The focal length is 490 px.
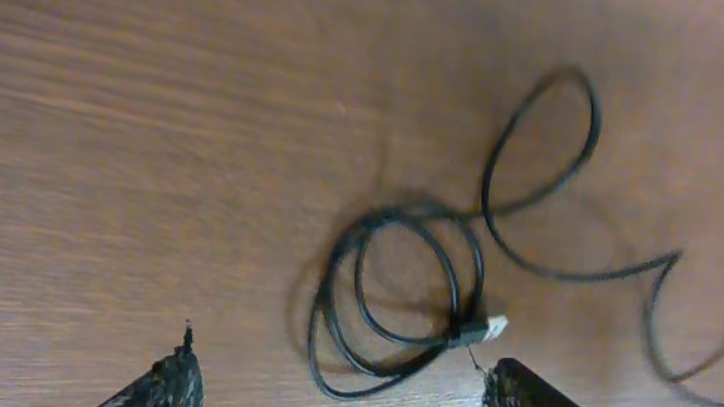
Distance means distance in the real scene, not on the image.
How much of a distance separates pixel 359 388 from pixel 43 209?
6.13 inches

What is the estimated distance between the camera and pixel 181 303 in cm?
20.2

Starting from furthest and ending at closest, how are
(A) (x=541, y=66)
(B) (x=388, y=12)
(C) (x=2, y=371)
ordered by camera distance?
(A) (x=541, y=66), (B) (x=388, y=12), (C) (x=2, y=371)

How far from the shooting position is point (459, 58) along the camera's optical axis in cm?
24.1

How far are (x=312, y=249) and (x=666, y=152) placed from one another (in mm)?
222

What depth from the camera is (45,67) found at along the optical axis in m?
0.182

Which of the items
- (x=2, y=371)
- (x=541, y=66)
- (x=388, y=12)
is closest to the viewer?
(x=2, y=371)

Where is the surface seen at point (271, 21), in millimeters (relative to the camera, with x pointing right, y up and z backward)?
(-39, 79, -210)

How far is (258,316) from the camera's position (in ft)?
0.697

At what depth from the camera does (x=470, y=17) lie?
0.243 metres

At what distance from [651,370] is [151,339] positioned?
11.13 inches

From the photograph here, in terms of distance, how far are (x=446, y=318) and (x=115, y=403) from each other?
7.61 inches

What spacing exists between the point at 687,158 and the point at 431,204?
0.578 ft

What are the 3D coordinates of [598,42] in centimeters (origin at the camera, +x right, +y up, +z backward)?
(13.1, 8.9, -27.0)

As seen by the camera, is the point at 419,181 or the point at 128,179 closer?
the point at 128,179

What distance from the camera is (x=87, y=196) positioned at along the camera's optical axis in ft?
0.619

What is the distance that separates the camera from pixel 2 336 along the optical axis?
180 millimetres

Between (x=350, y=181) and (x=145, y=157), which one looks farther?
(x=350, y=181)

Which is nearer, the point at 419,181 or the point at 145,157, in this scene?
the point at 145,157

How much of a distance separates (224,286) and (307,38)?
115 millimetres

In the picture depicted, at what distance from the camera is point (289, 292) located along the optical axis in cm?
21.7

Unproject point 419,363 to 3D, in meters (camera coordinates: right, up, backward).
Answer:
(0.028, -0.079, -0.239)

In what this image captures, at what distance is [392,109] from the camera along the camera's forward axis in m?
0.230
